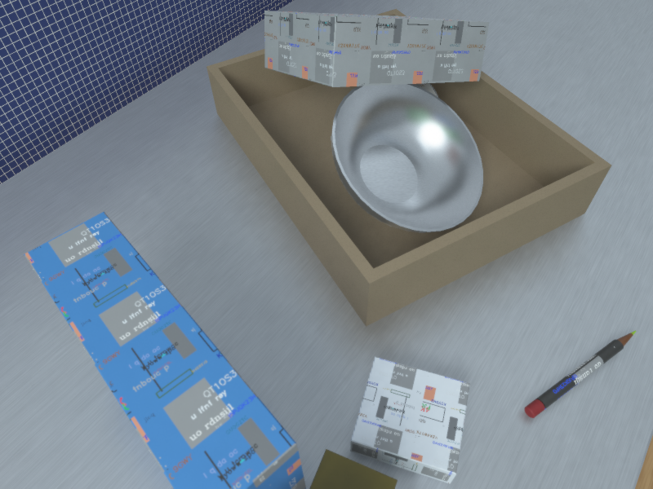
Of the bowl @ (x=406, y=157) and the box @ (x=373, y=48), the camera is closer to the box.
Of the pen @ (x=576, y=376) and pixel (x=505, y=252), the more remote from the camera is pixel (x=505, y=252).
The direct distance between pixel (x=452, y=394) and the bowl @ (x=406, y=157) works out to 0.302 metres.
